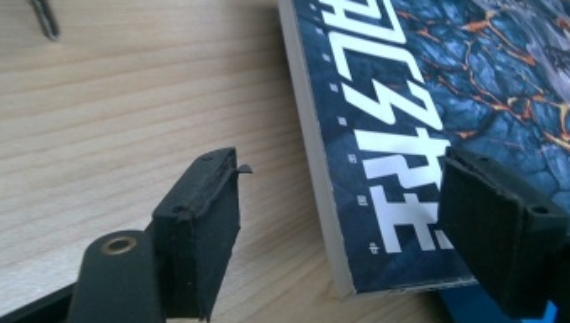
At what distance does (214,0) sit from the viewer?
202mm

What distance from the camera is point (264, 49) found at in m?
0.197

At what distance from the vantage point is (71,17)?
16.5 cm

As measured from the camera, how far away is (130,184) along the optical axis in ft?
0.459

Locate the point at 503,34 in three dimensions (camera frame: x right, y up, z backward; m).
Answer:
(0.119, 0.069, -0.189)

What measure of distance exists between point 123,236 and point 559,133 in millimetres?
181

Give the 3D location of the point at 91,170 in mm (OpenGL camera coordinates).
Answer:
(-71, -3, -138)

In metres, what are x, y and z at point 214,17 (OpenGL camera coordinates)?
(-0.038, 0.078, -0.196)

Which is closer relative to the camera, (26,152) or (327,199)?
(327,199)

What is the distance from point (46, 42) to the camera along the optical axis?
0.156 m

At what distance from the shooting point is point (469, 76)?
156 millimetres

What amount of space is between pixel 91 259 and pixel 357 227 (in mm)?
63

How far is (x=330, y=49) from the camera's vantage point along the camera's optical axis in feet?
0.428

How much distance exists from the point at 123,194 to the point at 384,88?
10.3 centimetres

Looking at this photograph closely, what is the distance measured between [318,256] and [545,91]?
13.9 centimetres

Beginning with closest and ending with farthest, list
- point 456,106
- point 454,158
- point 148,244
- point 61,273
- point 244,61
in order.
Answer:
point 148,244 → point 454,158 → point 61,273 → point 456,106 → point 244,61

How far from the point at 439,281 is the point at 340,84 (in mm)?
68

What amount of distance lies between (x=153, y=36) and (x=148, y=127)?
0.170 feet

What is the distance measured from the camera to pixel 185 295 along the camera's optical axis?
2.85 inches

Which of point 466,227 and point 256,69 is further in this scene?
point 256,69

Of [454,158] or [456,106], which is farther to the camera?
[456,106]

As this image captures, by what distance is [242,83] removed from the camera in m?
0.181

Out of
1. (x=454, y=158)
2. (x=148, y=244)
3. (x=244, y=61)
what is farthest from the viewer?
(x=244, y=61)
